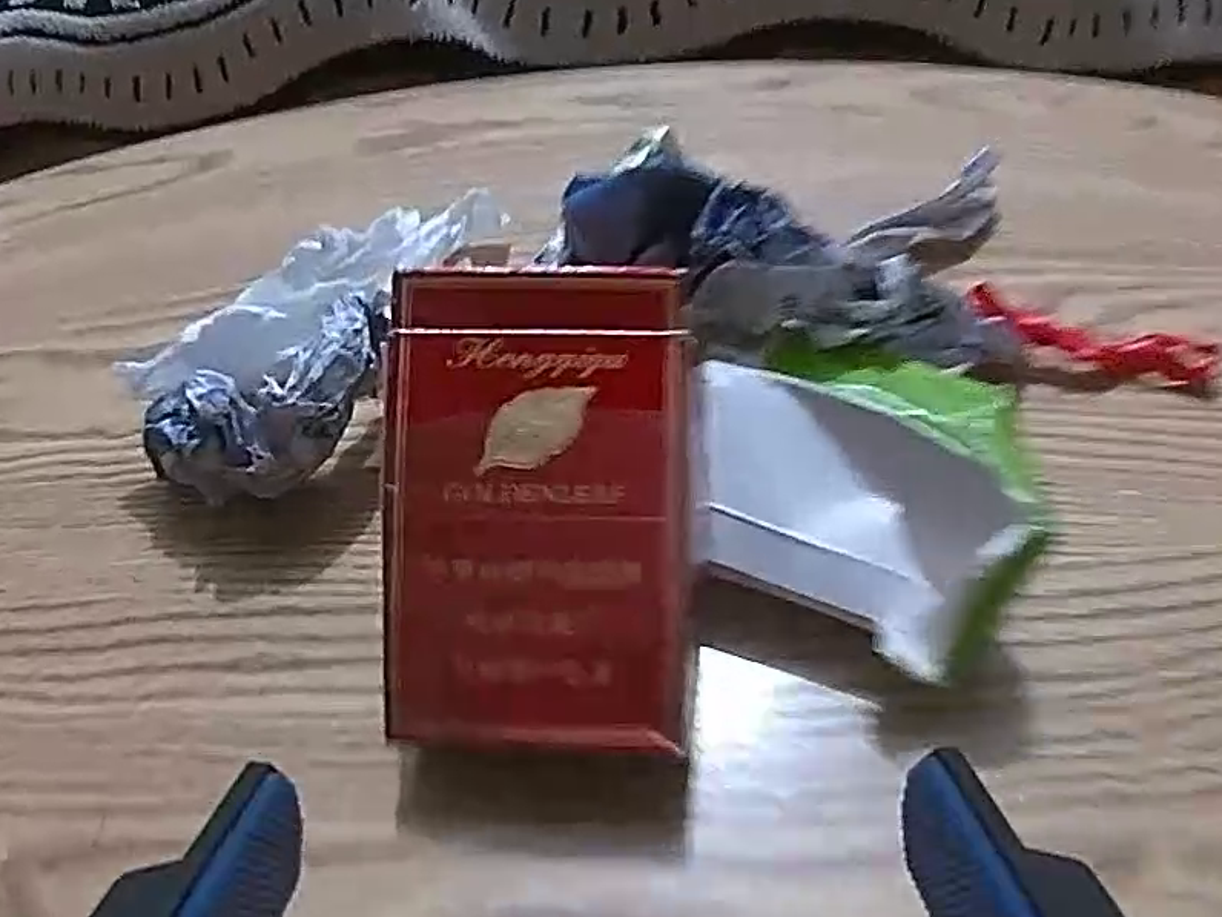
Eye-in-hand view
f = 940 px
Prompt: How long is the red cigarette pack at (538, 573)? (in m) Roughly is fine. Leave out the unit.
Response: 0.09

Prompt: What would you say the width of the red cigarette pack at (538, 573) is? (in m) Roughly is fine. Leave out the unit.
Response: 0.05

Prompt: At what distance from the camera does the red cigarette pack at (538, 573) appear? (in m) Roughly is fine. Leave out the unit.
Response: 0.16

